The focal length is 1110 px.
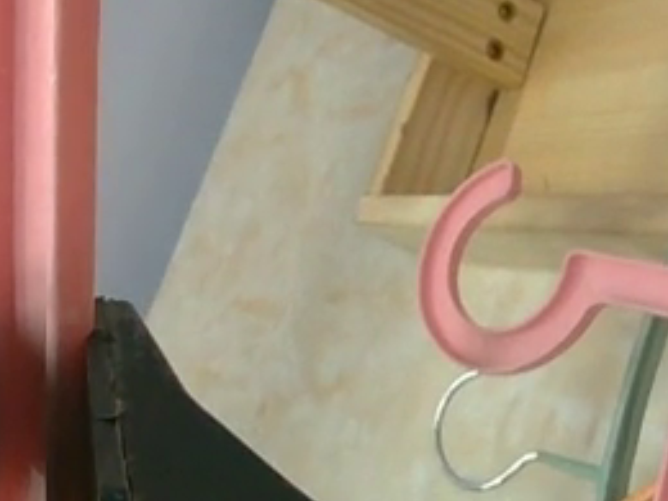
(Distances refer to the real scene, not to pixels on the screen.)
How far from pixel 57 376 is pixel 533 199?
0.39m

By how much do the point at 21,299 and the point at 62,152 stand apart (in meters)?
0.02

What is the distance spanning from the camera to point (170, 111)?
91.4 cm

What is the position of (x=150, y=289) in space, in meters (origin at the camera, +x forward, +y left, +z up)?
(0.904, 0.151, -0.032)

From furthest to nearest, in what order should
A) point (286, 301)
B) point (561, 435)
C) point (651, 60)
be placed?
point (286, 301)
point (651, 60)
point (561, 435)

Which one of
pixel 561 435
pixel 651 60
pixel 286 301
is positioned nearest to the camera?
pixel 561 435

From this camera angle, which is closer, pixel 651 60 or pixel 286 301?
pixel 651 60

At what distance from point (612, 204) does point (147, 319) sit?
1.585 ft

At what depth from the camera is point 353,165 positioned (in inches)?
28.13

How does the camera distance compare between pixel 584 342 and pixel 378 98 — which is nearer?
pixel 584 342

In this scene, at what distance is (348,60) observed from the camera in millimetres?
775

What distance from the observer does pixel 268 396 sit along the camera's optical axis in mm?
687

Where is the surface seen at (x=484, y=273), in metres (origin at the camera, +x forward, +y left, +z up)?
(0.580, -0.070, -0.010)

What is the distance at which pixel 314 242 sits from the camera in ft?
2.35

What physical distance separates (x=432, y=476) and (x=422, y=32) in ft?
0.71

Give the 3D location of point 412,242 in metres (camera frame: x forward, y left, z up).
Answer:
(0.572, -0.035, 0.005)

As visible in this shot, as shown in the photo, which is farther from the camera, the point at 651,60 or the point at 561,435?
the point at 651,60

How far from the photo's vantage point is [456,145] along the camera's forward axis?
0.60 m

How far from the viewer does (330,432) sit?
2.046ft

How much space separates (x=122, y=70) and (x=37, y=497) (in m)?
0.81

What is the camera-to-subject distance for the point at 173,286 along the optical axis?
2.808 ft

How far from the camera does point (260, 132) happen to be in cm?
84.3
